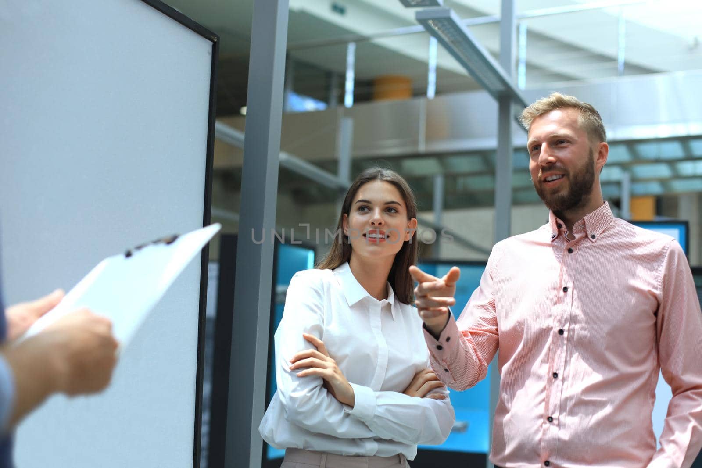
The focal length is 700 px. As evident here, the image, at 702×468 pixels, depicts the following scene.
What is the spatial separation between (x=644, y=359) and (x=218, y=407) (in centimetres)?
322

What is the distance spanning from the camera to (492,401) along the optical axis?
3.73m

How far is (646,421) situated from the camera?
67.6 inches

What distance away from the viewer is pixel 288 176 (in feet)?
34.3

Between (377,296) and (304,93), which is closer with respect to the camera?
(377,296)

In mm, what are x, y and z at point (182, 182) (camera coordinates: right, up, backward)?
(-412, 126, -1706)

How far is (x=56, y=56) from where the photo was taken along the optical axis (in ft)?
4.52

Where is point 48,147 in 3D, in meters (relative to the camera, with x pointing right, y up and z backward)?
(-0.59, 0.17, -1.36)

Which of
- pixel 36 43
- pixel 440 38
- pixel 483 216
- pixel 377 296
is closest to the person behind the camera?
pixel 36 43

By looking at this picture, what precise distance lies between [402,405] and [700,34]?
270 inches

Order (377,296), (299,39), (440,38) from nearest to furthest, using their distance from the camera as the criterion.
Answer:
1. (377,296)
2. (440,38)
3. (299,39)

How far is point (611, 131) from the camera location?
24.7 feet

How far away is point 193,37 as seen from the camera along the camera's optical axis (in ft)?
5.76

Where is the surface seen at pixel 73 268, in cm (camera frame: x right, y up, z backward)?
(-56, -7, -140)

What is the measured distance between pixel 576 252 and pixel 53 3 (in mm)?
1398

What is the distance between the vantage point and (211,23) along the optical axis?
232 centimetres

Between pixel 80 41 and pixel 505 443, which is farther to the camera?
pixel 505 443

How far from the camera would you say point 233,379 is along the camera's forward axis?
1814 millimetres

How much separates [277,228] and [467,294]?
5506mm

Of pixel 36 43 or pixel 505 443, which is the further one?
pixel 505 443

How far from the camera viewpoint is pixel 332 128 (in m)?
9.14

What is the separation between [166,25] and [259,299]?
2.32 feet

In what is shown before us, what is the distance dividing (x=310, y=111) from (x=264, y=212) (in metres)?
7.61
